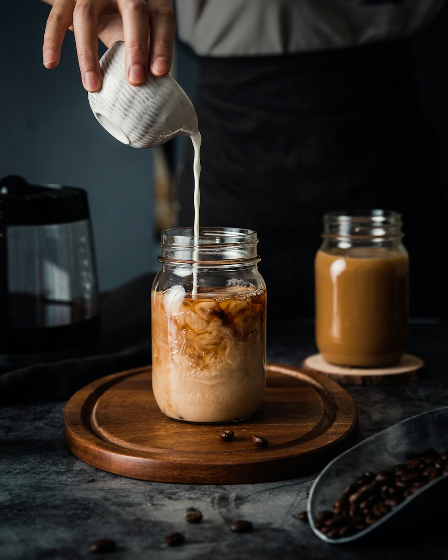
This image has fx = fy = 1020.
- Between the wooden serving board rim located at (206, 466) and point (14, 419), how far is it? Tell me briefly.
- Around 20.5 cm, point to point.
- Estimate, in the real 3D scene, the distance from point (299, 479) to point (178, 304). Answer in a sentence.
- The distance is about 16.1 cm.
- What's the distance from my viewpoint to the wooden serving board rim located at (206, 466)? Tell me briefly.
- Looks like 70.2 cm.
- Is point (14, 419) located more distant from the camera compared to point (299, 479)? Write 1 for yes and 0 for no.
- 1
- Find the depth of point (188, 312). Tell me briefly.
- Maybe 76.9 cm.
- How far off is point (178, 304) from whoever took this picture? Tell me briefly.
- Depth: 77.5 cm.
